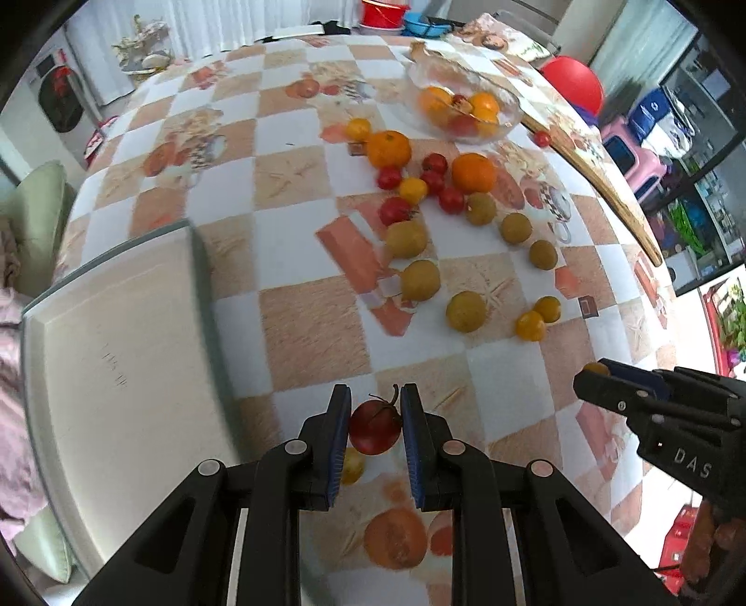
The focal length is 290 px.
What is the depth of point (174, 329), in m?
0.158
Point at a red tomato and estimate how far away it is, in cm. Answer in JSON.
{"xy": [452, 203], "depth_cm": 19.9}
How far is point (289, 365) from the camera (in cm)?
16.9
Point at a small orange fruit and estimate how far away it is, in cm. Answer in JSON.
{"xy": [529, 327], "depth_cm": 18.0}
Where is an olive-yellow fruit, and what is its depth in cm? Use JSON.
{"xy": [420, 278], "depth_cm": 17.3}
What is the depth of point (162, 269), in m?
0.167
